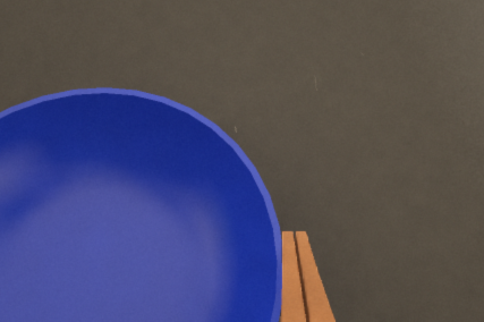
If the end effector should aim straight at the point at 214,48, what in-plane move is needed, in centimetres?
Left: 4.4 cm, up: 6.2 cm.
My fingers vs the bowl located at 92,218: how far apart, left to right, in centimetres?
Left: 9.9 cm.
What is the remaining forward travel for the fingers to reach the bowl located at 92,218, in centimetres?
6.6 cm.
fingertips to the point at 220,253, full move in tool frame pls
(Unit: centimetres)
Left: 3.3 cm, down: 3.4 cm, forward: 5.3 cm.
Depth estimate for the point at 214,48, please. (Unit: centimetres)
28.8 cm.
